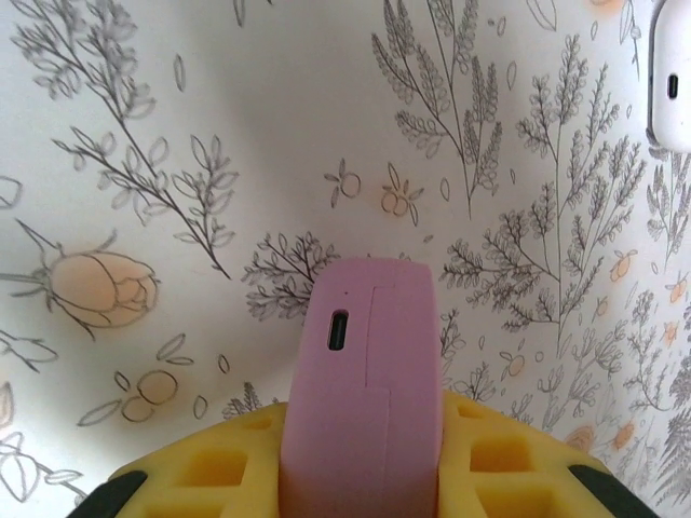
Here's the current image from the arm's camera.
How far apart are the surface at (604,181) and the surface at (496,189) in real space, point to point? -> 5.8 centimeters
Between the surface at (515,132) and the surface at (446,324), how far is it? -> 6.3 centimeters
From this vantage point, how far off is the surface at (118,36)? -> 7.1 centimeters
Depth estimate for the surface at (515,132), please. -> 12.5 centimeters
Compare the depth of the surface at (496,189) and the surface at (50,360). Which is farther? -> The surface at (496,189)
i need the depth for the surface at (219,117) -> 8.3 centimeters
camera to the surface at (446,324) distance pls -> 13.7 centimeters
Estimate how far the surface at (219,117) lies from the surface at (50,360) in the physical scene. -> 5.8 centimeters
